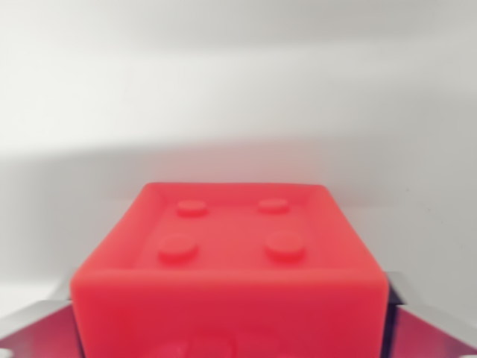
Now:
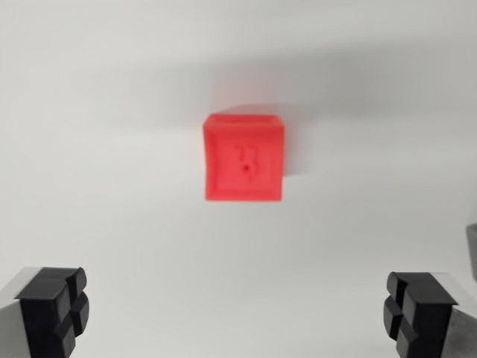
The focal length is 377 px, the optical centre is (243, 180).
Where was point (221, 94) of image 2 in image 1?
[178, 129]
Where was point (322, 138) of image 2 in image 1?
[440, 237]
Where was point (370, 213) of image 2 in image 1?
out of view
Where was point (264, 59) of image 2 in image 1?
[297, 32]
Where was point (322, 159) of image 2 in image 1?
[435, 287]
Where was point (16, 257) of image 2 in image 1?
out of view
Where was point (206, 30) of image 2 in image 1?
out of view
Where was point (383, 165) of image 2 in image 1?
out of view
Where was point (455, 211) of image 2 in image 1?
out of view
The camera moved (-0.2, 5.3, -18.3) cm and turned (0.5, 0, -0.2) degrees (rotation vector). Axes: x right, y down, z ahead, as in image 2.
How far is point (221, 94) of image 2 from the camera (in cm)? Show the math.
Same point in image 1: (178, 129)
Lens distortion: small
Corrected for the turn = (178, 129) rotated by (-0.5, 0, 0.2) degrees = (178, 132)
Disparity in x = 178 - 221 = -43 px
Pixels from centre = 178 - 243 = -65 px
Depth = (focal length · move right - pixels from centre · move ahead) / disparity = (377 · (-0.2) - (-65) · (-18.3)) / (-43) = (-75.4 - 1189.5) / (-43) = -1264.9 / (-43) = 29.4 cm
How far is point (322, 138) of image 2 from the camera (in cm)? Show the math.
Same point in image 1: (440, 237)
Lens distortion: small
Corrected for the turn = (440, 237) rotated by (-0.5, 0, 0.2) degrees = (440, 241)
Disparity in x = 440 - 322 = 118 px
Pixels from centre = 440 - 243 = 197 px
Depth = (focal length · move right - pixels from centre · move ahead) / disparity = (377 · (-0.2) - 197 · (-18.3)) / 118 = (-75.4 - (-3605.1)) / 118 = 3529.7 / 118 = 29.9 cm
